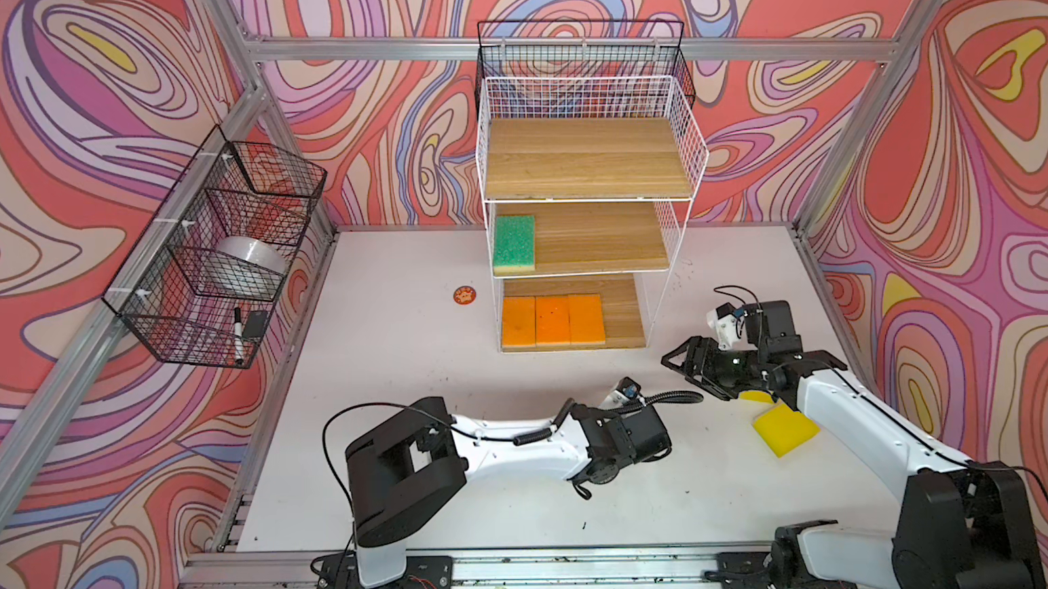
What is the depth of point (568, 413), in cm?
59.1
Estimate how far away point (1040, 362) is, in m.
0.67
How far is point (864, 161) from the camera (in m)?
1.06
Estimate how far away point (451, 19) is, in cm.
91.0
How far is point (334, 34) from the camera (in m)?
0.92
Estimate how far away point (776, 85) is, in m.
1.02
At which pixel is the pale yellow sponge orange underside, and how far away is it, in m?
(586, 324), 1.024 m
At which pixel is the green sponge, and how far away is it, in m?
(514, 238), 0.846 m
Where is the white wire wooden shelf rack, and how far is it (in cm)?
(606, 170), 74.0 cm
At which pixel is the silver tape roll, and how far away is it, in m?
(251, 260), 0.715 m
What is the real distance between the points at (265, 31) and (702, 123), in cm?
86.5
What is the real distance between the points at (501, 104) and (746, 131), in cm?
53.3
